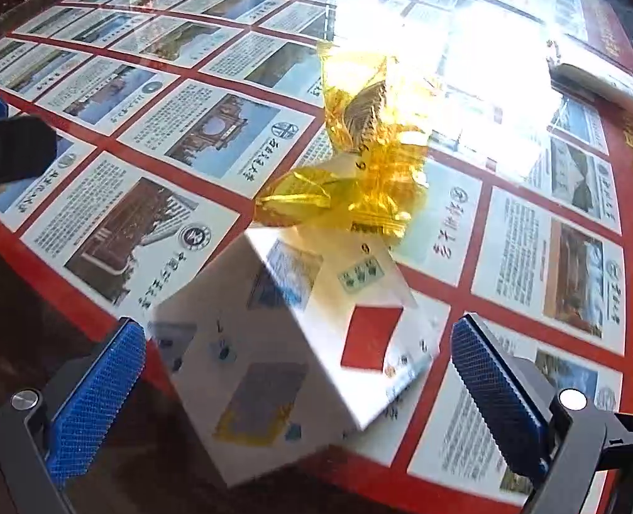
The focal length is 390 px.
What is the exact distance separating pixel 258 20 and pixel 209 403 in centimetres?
30.0

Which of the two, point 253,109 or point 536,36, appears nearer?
point 253,109

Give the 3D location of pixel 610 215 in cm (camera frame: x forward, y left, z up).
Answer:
(19.2, -18.8, 1.9)

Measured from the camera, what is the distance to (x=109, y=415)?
0.09 meters

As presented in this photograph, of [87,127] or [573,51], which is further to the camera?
[573,51]

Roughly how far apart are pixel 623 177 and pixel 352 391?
0.26 meters

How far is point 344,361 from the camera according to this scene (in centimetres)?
11.5

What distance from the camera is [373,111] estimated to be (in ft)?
0.44

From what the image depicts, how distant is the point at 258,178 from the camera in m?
0.19

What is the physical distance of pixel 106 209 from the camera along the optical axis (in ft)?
0.56

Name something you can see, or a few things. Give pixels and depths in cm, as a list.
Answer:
- box (285, 355): 11.5 cm

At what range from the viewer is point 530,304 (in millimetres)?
159

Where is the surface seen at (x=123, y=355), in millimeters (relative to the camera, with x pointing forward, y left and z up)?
(96, 53, -29)

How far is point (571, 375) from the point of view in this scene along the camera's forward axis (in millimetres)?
140

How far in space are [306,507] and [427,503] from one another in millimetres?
43

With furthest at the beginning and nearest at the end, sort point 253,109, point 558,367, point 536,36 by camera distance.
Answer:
point 536,36 > point 253,109 > point 558,367

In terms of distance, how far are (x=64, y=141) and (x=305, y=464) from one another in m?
0.22

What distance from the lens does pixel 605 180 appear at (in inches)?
8.22
